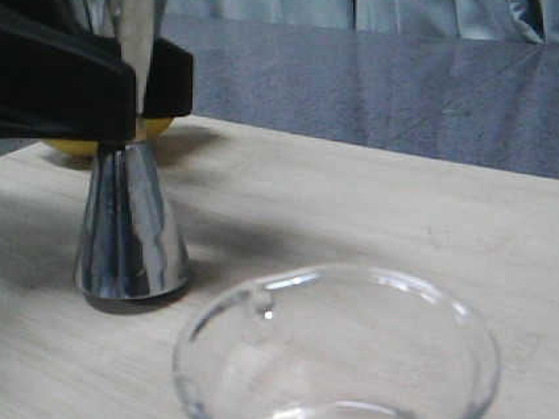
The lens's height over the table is 11.9cm.
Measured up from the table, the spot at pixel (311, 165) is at 0.0cm.
